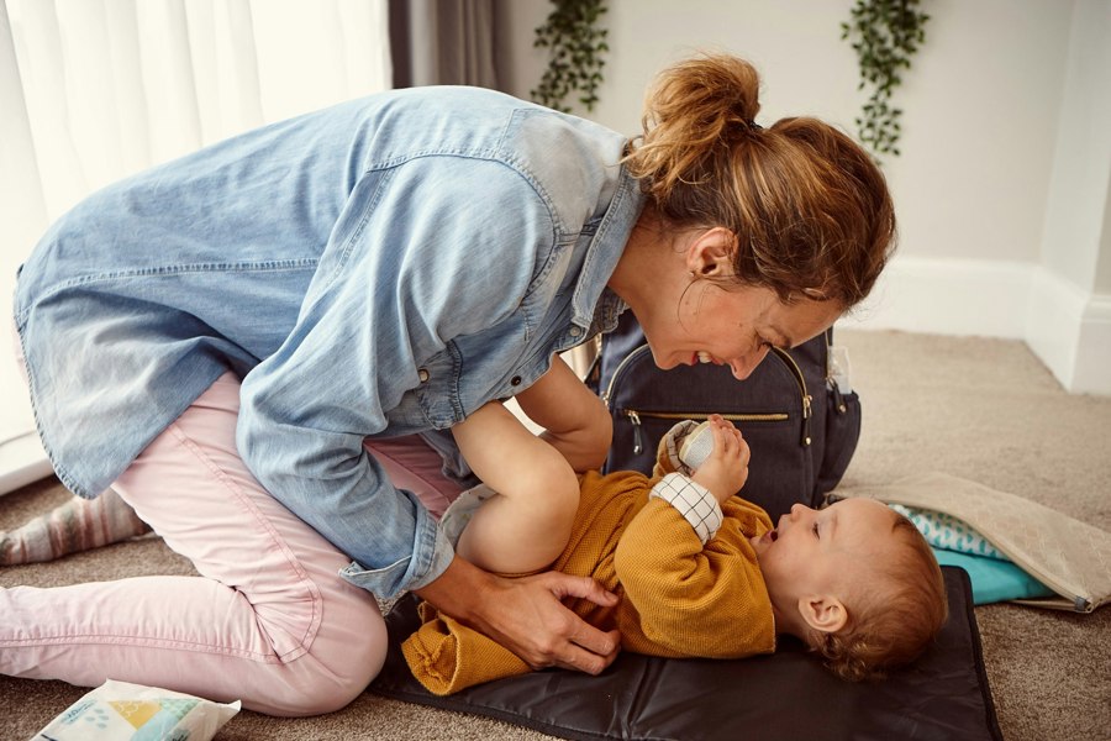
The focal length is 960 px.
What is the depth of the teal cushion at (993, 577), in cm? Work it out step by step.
Edges: (934, 550), (1054, 594)
True span ≈ 18.2 cm
Span in pixels = √((1054 - 934)² + (594 - 550)²) = 128 px
Distance = focal length × true span / span in pixels = 960 × 18.2 / 128 = 136.5 cm
